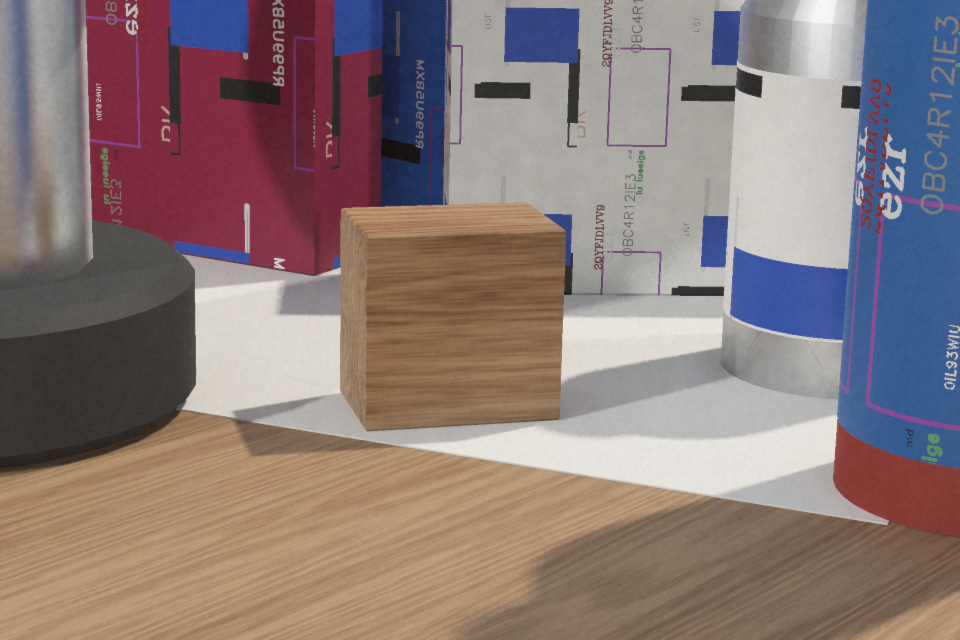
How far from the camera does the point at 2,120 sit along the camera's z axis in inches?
17.52

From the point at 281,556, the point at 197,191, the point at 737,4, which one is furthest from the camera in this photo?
the point at 197,191

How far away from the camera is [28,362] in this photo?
434 millimetres

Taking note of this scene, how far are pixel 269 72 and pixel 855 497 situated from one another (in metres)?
0.260

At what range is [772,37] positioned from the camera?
494 mm

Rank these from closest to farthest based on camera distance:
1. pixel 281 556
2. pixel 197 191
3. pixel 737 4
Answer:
pixel 281 556 → pixel 737 4 → pixel 197 191

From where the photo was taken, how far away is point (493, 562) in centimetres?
39.5

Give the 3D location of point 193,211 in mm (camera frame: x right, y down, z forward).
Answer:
(-93, -35, 637)

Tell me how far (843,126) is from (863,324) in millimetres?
83

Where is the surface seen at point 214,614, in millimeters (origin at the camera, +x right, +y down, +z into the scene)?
(-49, 55, 367)

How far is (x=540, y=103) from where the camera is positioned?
1.928 feet

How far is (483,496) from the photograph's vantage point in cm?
43.2

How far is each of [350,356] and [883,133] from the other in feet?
0.481

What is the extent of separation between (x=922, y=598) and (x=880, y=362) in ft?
0.187

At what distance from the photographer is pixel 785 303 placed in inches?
19.88

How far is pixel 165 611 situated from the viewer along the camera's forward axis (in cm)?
36.8

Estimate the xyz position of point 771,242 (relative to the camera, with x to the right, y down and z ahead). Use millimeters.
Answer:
(74, -20, 504)

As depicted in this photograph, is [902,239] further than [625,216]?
No

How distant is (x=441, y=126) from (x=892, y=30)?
26.2cm

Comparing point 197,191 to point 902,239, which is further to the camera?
point 197,191

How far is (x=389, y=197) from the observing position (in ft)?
2.206

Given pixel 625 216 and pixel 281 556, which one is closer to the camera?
pixel 281 556

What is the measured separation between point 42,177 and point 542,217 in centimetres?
12.0
